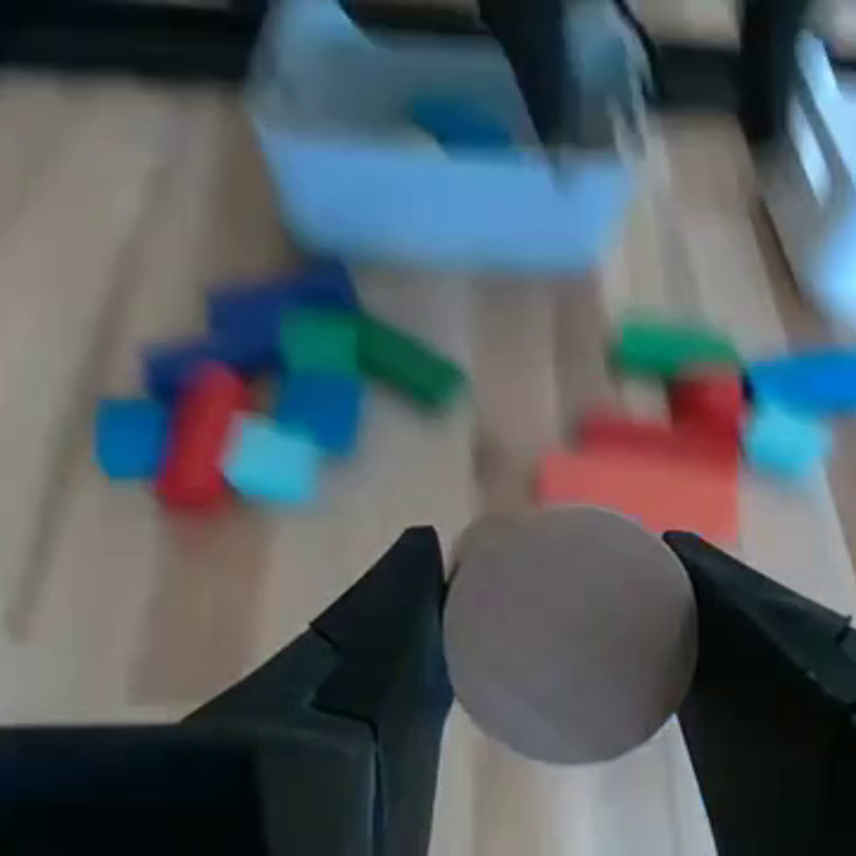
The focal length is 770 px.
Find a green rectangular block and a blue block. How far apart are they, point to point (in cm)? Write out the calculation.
Green rectangular block: at (664, 348), depth ≈ 40.7 cm
Blue block: at (319, 395), depth ≈ 35.9 cm
Gap across the image ≈ 17.4 cm
Depth gap = 40.7 - 35.9 = 4.8 cm
Distance = √(gap across the image² + depth gap²) = √(17.4² + 4.8²) = 18.0 cm
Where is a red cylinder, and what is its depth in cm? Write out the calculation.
Position in the image: (193, 488)
Edges: (188, 509), (221, 365)
Size in the image = √((221 - 188)² + (509 - 365)²) = 148 px
True size ≈ 6.8 cm
Distance from the camera = focal length · true size / size in the image = 770 · 6.8 / 148 = 35.4 cm
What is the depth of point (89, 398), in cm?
37.4
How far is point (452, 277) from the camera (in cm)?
44.5
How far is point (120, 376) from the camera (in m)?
0.38
